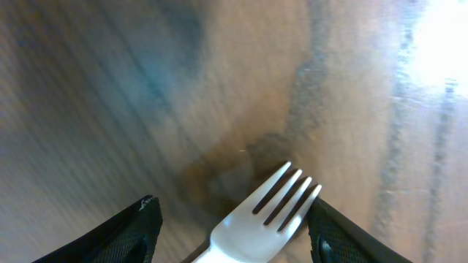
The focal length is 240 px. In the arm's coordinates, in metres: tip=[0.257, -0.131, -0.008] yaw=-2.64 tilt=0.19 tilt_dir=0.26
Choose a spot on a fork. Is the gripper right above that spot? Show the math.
Fork: pixel (264, 218)
Where the gripper would land: (231, 217)
Offset right in the picture: about 0.013 m
Offset up in the picture: about 0.001 m
Picture right, in the arm's axes = (cos(yaw), sin(yaw)) = (cos(-2.64), sin(-2.64)) = (-0.877, -0.481)
Picture up, in the arm's axes = (-sin(yaw), cos(yaw)) = (0.481, -0.877)
Move = offset right * picture right + offset up * picture up = 0.013 * (-0.877, -0.481) + 0.001 * (0.481, -0.877) = (-0.011, -0.007) m
New position = tip + move = (0.257, -0.131) + (-0.011, -0.007) = (0.246, -0.138) m
Length of the move = sqrt((-0.011)^2 + (-0.007)^2) = 0.013 m
Lined up (within 0.02 m)? 0.013 < 0.02, so yes
